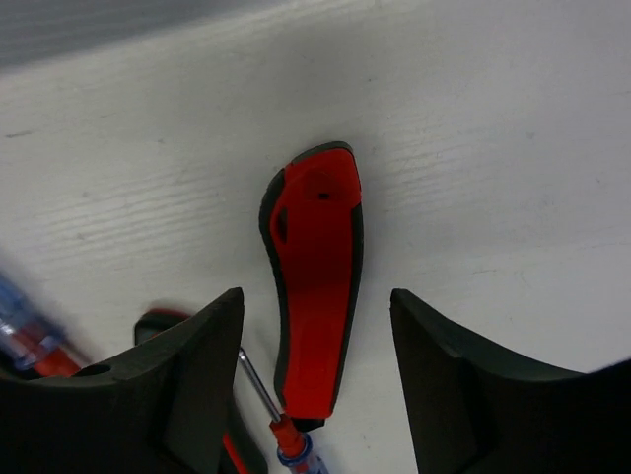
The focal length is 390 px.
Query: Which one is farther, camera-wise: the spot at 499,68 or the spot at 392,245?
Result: the spot at 392,245
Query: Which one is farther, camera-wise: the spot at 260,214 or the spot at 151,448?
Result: the spot at 260,214
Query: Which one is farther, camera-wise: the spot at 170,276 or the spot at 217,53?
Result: the spot at 170,276
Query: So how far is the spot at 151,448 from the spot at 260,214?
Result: 9.2 cm
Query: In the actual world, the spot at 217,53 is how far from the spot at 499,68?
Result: 10.1 cm
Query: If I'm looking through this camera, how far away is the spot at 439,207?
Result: 16.3 cm
